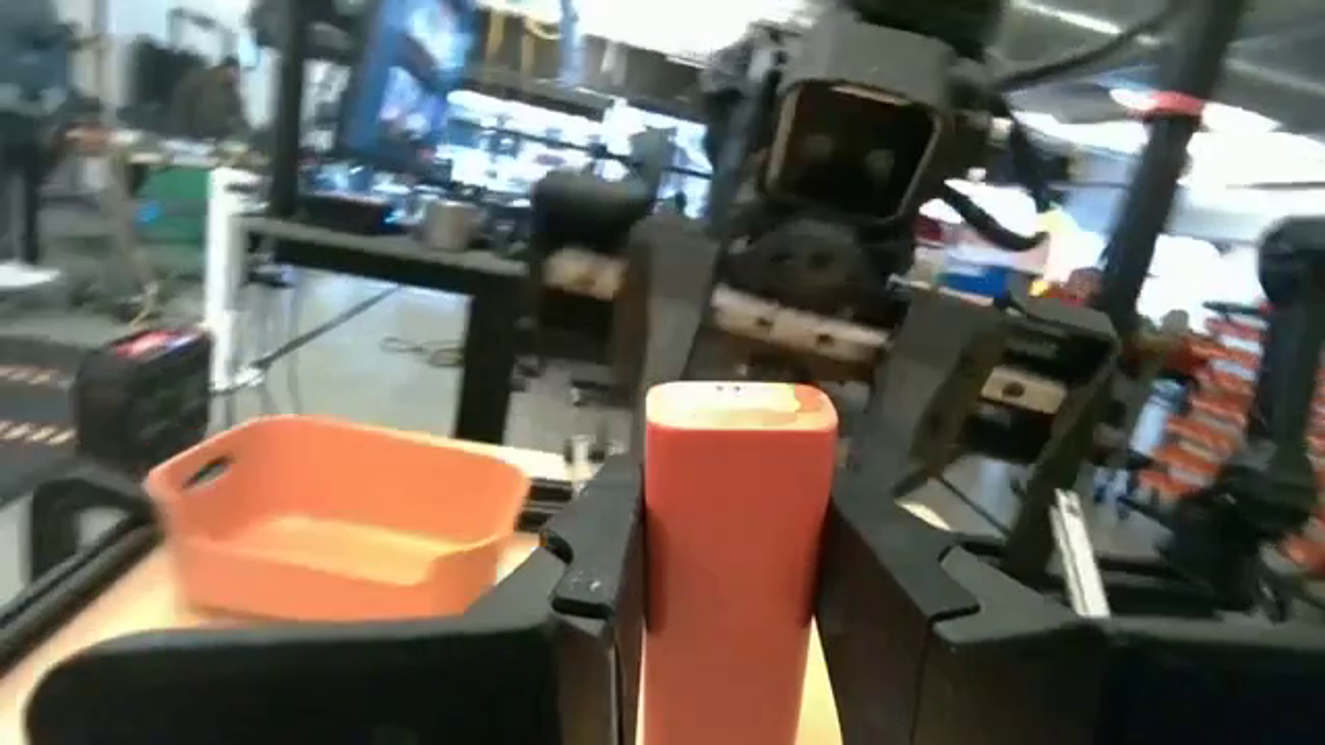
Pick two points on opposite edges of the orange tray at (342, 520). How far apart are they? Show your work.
Physical size ≈ 19.3 cm
Edges: (160, 506), (510, 536)
Size in pixels = √((510 − 160)² + (536 − 506)²) = 351 px
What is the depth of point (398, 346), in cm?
379.9
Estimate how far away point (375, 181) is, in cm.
112.6
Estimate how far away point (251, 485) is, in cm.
47.1
